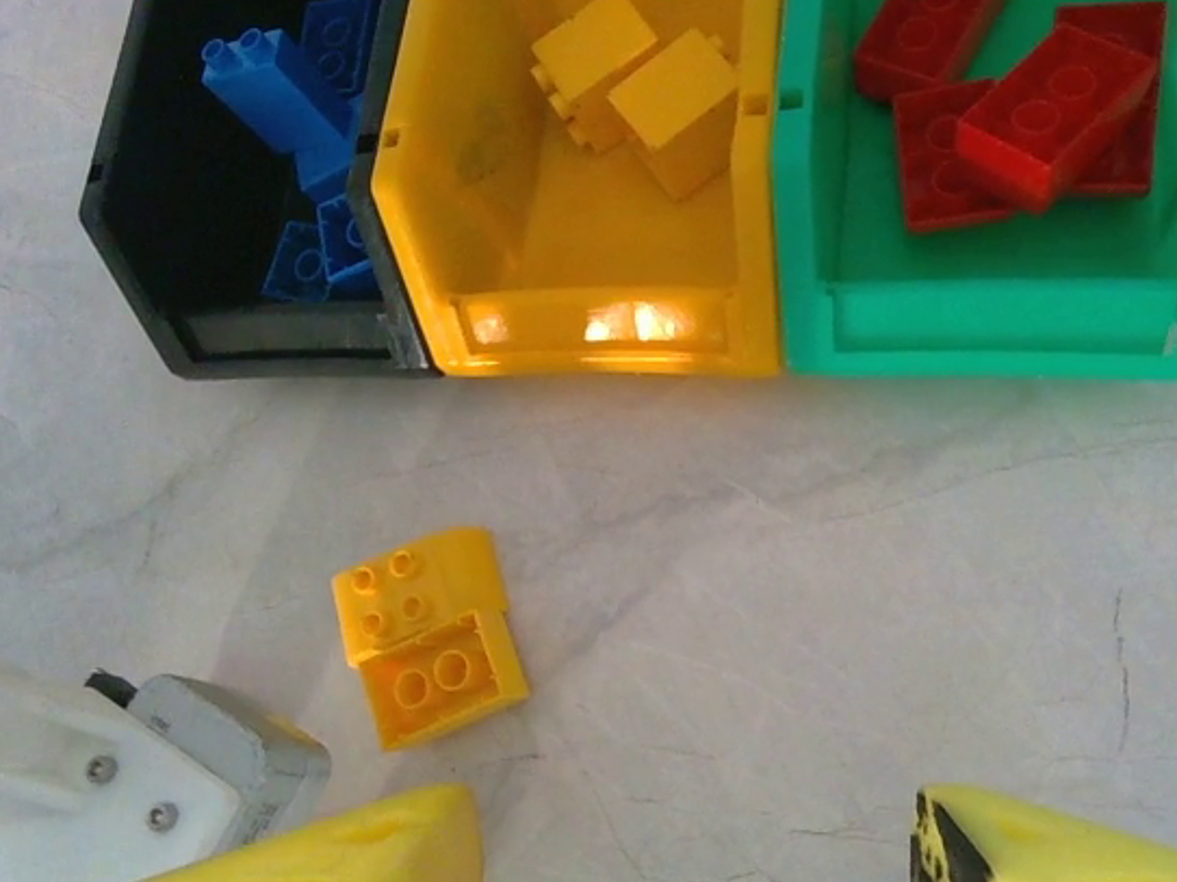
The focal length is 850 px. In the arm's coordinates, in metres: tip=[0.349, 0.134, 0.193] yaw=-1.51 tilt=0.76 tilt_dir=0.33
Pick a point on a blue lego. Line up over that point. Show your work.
Blue lego: at (261, 72)
Going straight down, the gripper lands at: (840, 767)
Offset right in the picture ≈ -0.176 m
Offset up in the picture ≈ 0.233 m
Picture right, in the arm's axes = (cos(yaw), sin(yaw)) = (cos(-1.51), sin(-1.51)) = (0.061, -0.998)
Picture up, in the arm's axes = (-sin(yaw), cos(yaw)) = (0.998, 0.061)
Move = offset right × picture right + offset up × picture up = -0.176 × (0.061, -0.998) + 0.233 × (0.998, 0.061) = (0.222, 0.190) m
Goal = tip + move = (0.349, 0.134) + (0.222, 0.190) = (0.571, 0.324) m
Length of the move = √(0.222² + 0.190²) = 0.292 m
Already lined up (within 0.02 m)? 0.292 ≥ 0.02, so no
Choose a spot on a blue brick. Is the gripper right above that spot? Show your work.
Blue brick: at (298, 265)
Going straight down, the gripper lands at: (840, 767)
Offset right in the picture ≈ -0.197 m
Offset up in the picture ≈ 0.190 m
Picture right, in the arm's axes = (cos(yaw), sin(yaw)) = (cos(-1.51), sin(-1.51)) = (0.061, -0.998)
Picture up, in the arm's axes = (-sin(yaw), cos(yaw)) = (0.998, 0.061)
Move = offset right × picture right + offset up × picture up = -0.197 × (0.061, -0.998) + 0.190 × (0.998, 0.061) = (0.178, 0.208) m
Goal = tip + move = (0.349, 0.134) + (0.178, 0.208) = (0.527, 0.342) m
Length of the move = √(0.178² + 0.208²) = 0.274 m
Lined up (within 0.02 m)? 0.274 ≥ 0.02, so no
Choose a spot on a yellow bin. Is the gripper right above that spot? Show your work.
Yellow bin: at (549, 256)
Going straight down, the gripper lands at: (840, 767)
Offset right in the picture ≈ -0.097 m
Offset up in the picture ≈ 0.186 m
Picture right, in the arm's axes = (cos(yaw), sin(yaw)) = (cos(-1.51), sin(-1.51)) = (0.061, -0.998)
Picture up, in the arm's axes = (-sin(yaw), cos(yaw)) = (0.998, 0.061)
Move = offset right × picture right + offset up × picture up = -0.097 × (0.061, -0.998) + 0.186 × (0.998, 0.061) = (0.180, 0.108) m
Goal = tip + move = (0.349, 0.134) + (0.180, 0.108) = (0.529, 0.242) m
Length of the move = √(0.180² + 0.108²) = 0.210 m
Lined up (within 0.02 m)? 0.210 ≥ 0.02, so no
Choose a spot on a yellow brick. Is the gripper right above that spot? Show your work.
Yellow brick: at (608, 40)
Going straight down, the gripper lands at: (840, 767)
Offset right in the picture ≈ -0.062 m
Offset up in the picture ≈ 0.248 m
Picture right, in the arm's axes = (cos(yaw), sin(yaw)) = (cos(-1.51), sin(-1.51)) = (0.061, -0.998)
Picture up, in the arm's axes = (-sin(yaw), cos(yaw)) = (0.998, 0.061)
Move = offset right × picture right + offset up × picture up = -0.062 × (0.061, -0.998) + 0.248 × (0.998, 0.061) = (0.244, 0.077) m
Goal = tip + move = (0.349, 0.134) + (0.244, 0.077) = (0.593, 0.211) m
Length of the move = √(0.244² + 0.077²) = 0.256 m
Lined up (within 0.02 m)? 0.256 ≥ 0.02, so no
